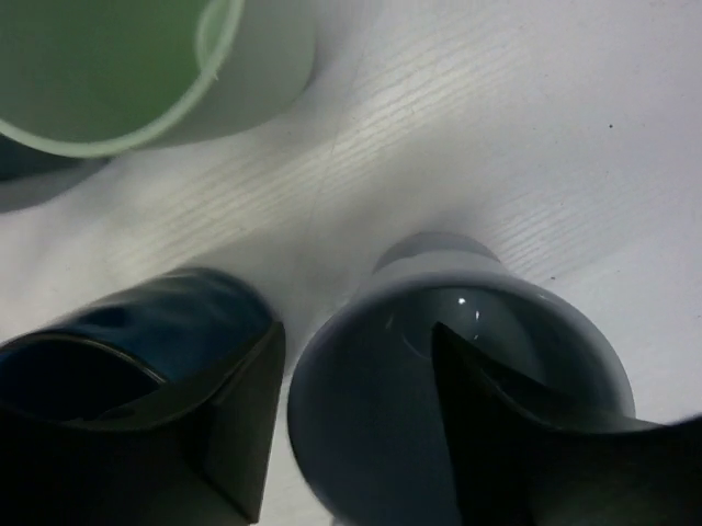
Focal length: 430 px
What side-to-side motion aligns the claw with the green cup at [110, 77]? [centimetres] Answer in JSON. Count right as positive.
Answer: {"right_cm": -7.4}
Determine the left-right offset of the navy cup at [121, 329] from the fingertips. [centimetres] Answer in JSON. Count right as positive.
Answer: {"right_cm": -7.5}
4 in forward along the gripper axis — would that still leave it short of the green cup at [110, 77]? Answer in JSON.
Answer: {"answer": false}
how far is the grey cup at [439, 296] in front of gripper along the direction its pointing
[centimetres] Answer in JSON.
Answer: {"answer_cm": 3.3}
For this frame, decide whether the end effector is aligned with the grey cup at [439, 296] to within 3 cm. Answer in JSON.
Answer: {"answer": false}
